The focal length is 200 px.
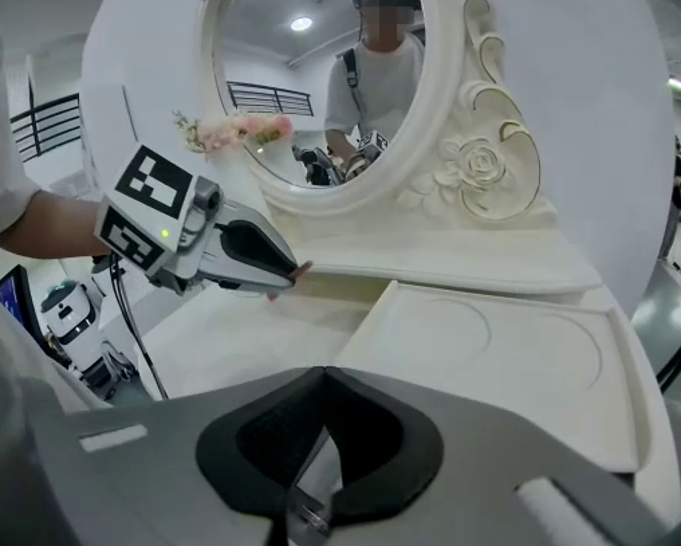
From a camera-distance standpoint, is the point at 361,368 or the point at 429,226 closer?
the point at 361,368

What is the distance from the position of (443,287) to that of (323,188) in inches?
10.95

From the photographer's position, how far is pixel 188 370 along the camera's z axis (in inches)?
11.25

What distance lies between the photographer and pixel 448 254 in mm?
247

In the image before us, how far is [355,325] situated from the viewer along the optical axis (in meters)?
0.308

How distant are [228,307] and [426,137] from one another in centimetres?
51.9

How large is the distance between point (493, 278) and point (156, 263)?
1.019 feet

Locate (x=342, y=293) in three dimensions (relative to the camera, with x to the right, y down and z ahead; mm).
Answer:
(4, 39, 390)

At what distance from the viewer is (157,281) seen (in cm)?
15.2

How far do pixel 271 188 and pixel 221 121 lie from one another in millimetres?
166

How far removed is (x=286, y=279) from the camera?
212 millimetres

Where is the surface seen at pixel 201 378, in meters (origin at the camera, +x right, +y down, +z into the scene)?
(-0.220, 0.174, 0.265)

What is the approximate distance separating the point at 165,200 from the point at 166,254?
0.041 meters

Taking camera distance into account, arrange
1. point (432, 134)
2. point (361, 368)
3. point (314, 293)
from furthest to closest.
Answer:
point (314, 293)
point (432, 134)
point (361, 368)

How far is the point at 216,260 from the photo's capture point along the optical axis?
0.547 ft

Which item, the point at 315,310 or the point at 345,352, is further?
the point at 315,310

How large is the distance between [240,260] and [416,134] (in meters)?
0.274

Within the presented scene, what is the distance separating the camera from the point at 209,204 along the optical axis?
164mm

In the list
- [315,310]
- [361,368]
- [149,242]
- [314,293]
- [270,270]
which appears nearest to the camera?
[149,242]

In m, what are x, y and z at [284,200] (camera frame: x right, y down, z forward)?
(-0.115, -0.151, 0.396)

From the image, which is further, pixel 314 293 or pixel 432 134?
pixel 314 293

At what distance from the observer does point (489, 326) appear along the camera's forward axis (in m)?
0.158

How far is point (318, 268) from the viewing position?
0.315 meters
